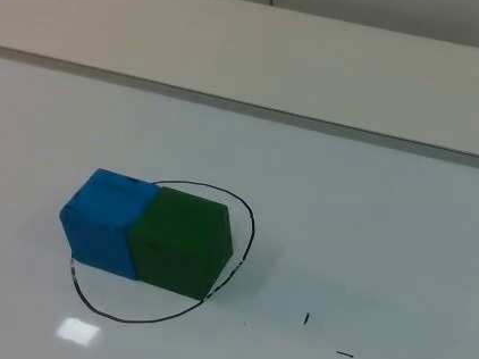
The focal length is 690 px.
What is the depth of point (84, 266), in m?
0.486
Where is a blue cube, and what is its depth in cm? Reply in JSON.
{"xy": [101, 211], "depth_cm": 44.7}
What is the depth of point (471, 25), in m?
0.727
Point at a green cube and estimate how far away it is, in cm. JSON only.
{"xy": [179, 240], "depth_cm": 43.5}
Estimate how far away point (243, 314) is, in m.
0.460
